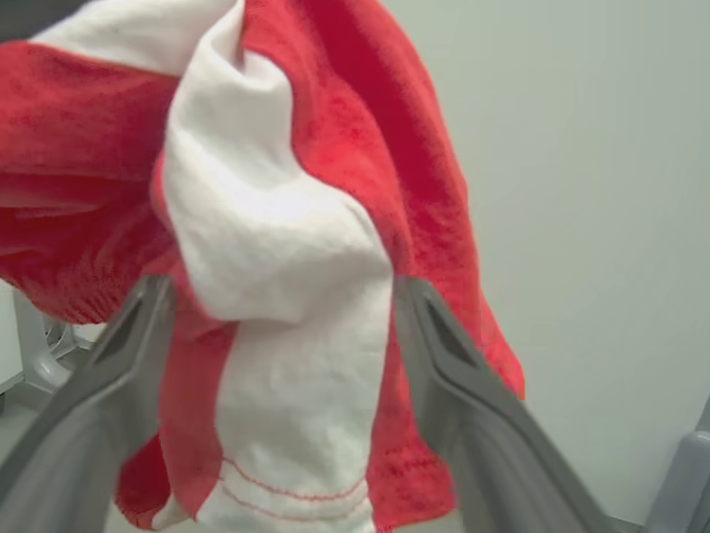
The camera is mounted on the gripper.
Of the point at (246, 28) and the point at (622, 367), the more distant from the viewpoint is the point at (622, 367).
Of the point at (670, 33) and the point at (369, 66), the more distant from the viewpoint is the point at (670, 33).
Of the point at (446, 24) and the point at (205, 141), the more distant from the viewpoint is the point at (446, 24).
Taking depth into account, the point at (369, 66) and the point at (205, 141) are 4 cm apart.
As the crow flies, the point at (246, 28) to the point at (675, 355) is 71 cm.
